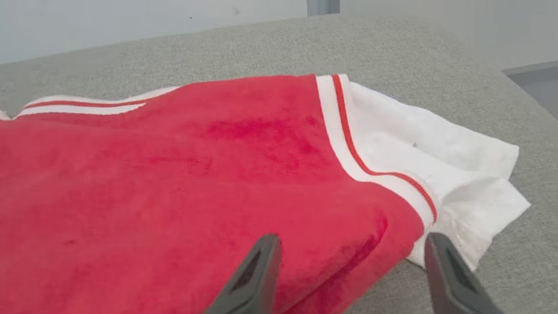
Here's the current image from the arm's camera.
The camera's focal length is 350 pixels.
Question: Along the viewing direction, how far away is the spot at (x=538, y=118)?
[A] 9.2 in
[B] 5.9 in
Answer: [A] 9.2 in

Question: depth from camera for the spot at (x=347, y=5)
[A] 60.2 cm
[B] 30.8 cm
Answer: [A] 60.2 cm

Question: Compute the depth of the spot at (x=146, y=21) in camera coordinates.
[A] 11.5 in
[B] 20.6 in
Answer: [B] 20.6 in

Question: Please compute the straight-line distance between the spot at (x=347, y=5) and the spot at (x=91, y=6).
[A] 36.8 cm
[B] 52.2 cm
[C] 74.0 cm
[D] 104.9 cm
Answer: [A] 36.8 cm

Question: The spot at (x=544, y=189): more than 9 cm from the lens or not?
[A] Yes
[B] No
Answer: [A] Yes

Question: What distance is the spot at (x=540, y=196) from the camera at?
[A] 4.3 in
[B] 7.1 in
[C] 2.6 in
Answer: [B] 7.1 in

